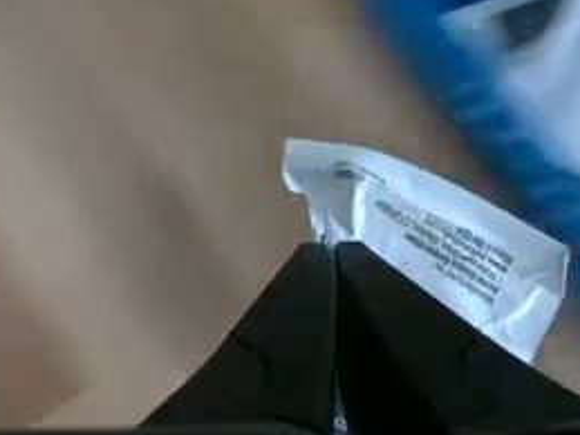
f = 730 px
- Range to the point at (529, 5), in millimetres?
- 184 millimetres
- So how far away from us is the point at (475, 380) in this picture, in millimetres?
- 67 millimetres
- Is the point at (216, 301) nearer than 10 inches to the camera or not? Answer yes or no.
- Yes
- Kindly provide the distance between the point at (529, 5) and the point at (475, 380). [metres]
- 0.144 metres
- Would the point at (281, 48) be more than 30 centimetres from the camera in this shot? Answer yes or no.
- No
